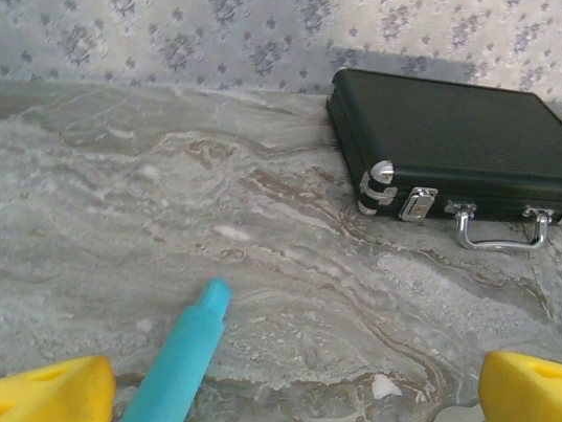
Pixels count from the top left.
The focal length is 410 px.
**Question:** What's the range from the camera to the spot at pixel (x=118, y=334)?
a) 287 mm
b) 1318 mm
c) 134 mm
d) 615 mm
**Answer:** a

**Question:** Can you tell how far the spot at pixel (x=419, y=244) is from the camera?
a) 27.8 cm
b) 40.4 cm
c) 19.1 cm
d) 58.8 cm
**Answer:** b

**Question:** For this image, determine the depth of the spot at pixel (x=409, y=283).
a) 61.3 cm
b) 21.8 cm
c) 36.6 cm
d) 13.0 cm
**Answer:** c

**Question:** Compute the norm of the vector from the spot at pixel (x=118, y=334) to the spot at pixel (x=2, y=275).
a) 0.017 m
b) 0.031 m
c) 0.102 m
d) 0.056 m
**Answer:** c

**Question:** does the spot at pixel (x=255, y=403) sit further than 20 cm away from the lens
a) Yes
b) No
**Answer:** a

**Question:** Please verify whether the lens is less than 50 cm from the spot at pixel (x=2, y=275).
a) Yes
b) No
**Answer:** a

